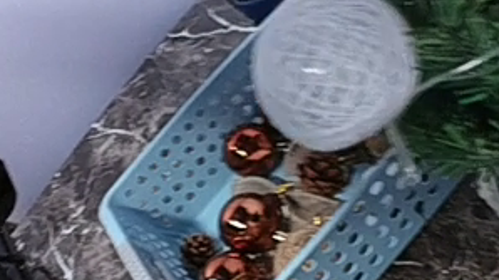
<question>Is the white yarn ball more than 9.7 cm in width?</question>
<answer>No.</answer>
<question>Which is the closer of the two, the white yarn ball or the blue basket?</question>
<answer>The white yarn ball.</answer>
